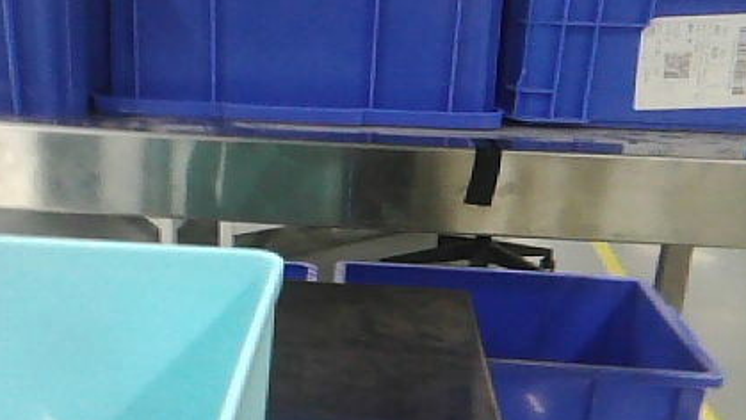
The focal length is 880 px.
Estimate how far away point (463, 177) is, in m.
0.59
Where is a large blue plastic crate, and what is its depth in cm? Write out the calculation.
Location: (308, 11)
Edge pixels: (112, 5), (498, 18)
Size in the image = sqrt((498 - 112)^2 + (18 - 5)^2) = 386 px
True size ≈ 32.8 cm
Distance = focal length * true size / size in the image = 880 * 32.8 / 386 = 74.8 cm
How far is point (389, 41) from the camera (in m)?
0.75
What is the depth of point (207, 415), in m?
0.40
